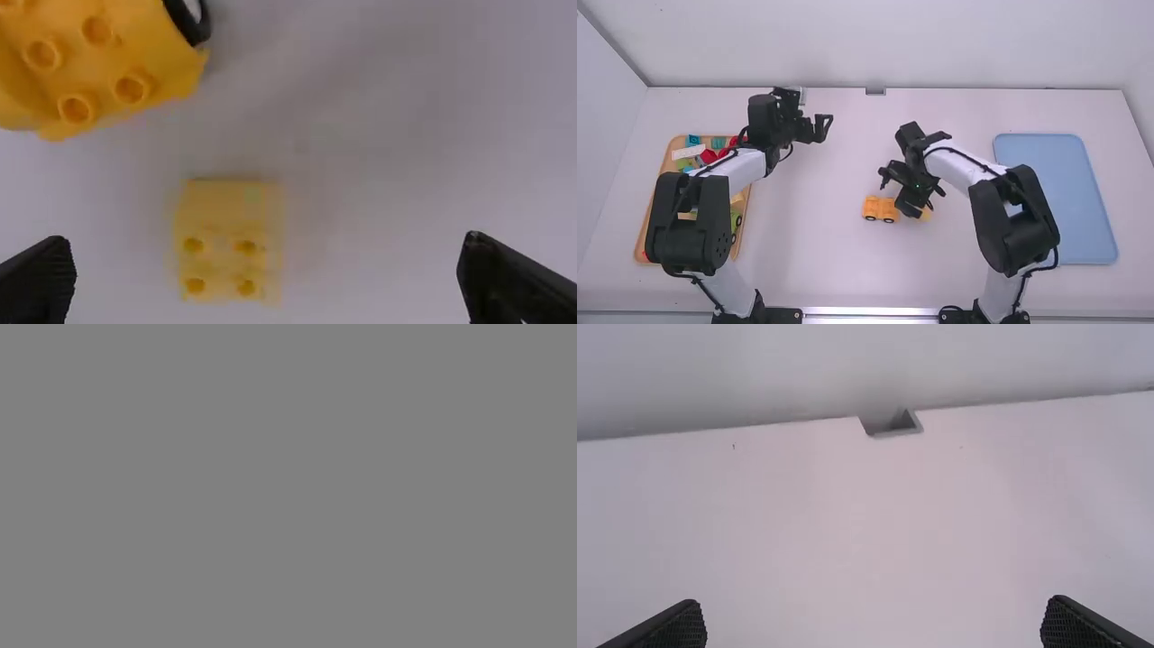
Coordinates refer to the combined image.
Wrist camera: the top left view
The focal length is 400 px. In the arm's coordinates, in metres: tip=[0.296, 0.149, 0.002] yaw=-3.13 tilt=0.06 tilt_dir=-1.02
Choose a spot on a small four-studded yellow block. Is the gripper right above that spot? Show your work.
Small four-studded yellow block: at (230, 243)
Going straight down, the gripper lands at: (268, 173)
Error right in the image ~ -0.010 m
Error up in the image ~ -0.013 m
Image right, in the arm's axes = (cos(yaw), sin(yaw)) = (cos(-3.13), sin(-3.13)) = (-1.000, -0.012)
Image up, in the arm's axes = (-sin(yaw), cos(yaw)) = (0.012, -1.000)
Move = error right * image right + error up * image up = -0.010 * (-1.000, -0.012) + (-0.013) * (0.012, -1.000) = (0.010, 0.013) m
New position = tip + move = (0.296, 0.149) + (0.010, 0.013) = (0.306, 0.162) m
Distance to move = sqrt(0.010**2 + 0.013**2) = 0.016 m
Lined up (within 0.02 m)? 0.016 < 0.02, so yes
